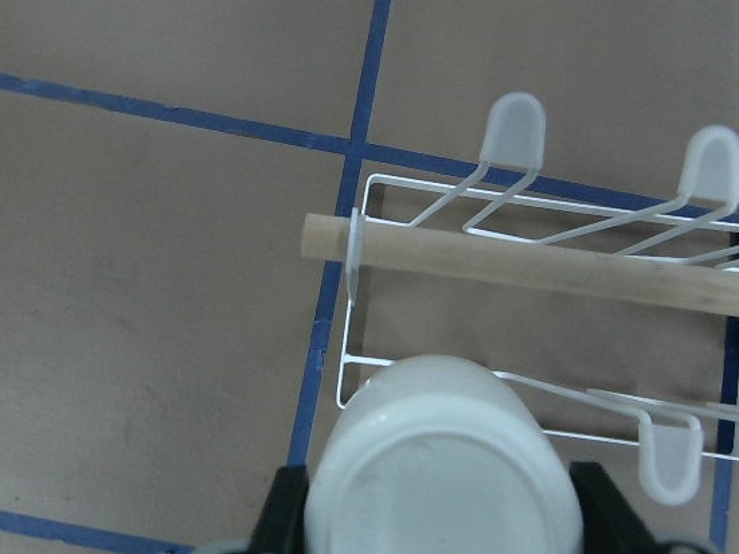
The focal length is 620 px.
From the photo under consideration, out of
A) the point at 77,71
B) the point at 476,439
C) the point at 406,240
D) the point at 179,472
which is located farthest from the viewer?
the point at 77,71

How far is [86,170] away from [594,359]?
12.24 inches

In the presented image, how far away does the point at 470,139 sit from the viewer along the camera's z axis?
0.365 meters

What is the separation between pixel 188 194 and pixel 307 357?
116 millimetres

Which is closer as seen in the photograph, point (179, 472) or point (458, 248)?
point (458, 248)

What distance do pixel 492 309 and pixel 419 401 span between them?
0.756 ft

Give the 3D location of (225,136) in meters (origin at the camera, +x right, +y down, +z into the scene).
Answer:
(-0.084, -0.082, 0.365)

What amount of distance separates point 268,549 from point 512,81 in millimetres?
321

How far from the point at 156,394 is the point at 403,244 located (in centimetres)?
22.2

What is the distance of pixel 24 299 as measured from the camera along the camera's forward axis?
0.355 metres

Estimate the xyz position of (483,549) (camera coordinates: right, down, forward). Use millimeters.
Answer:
(23, 56, 128)

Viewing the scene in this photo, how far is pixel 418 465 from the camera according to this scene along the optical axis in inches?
5.07

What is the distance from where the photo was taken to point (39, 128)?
36.6 cm

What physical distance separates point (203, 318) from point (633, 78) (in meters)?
0.292

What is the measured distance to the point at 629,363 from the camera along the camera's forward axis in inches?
13.79

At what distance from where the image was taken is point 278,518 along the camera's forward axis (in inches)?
5.07

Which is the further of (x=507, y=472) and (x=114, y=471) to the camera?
(x=114, y=471)

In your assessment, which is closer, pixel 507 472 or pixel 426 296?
pixel 507 472

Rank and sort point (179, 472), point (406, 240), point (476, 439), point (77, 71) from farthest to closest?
point (77, 71) → point (179, 472) → point (406, 240) → point (476, 439)

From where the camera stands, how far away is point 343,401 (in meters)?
0.348

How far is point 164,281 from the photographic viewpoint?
1.168 ft

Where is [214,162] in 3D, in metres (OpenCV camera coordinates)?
(-0.090, -0.067, 0.364)

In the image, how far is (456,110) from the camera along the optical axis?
367 mm
